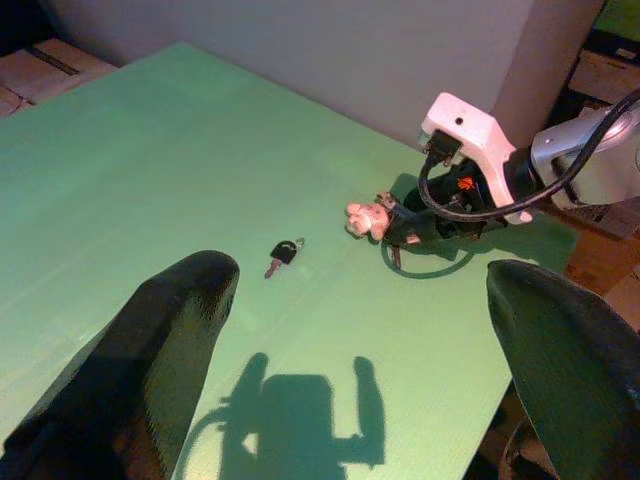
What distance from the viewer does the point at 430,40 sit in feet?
1.233

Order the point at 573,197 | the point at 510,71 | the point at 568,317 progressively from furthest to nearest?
the point at 510,71 > the point at 573,197 > the point at 568,317

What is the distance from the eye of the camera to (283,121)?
48.3 centimetres

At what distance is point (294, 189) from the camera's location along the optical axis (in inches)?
16.32

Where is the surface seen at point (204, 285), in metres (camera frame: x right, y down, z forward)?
(-0.024, 0.009, 0.082)

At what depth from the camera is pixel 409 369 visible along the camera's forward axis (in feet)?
1.005

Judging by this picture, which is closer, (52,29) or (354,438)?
(354,438)

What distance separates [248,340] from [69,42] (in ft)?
2.732

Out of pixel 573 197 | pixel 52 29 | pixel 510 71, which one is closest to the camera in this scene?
pixel 573 197

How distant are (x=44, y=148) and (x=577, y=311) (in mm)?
530

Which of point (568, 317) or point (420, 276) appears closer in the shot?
point (568, 317)

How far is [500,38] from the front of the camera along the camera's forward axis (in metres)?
0.339

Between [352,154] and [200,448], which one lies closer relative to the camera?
[200,448]

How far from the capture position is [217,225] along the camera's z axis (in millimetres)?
383

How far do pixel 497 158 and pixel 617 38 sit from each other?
60.1 centimetres

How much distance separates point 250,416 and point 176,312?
240mm

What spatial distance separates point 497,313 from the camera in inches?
3.84

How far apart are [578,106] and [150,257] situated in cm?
81.3

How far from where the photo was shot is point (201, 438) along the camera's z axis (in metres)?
0.272

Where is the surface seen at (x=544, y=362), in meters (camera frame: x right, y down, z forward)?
(0.042, 0.023, 0.077)

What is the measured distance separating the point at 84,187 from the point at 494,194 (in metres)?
0.385

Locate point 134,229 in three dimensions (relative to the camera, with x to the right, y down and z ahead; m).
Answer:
(-0.179, -0.011, 0.378)

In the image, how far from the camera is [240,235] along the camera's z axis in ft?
1.233
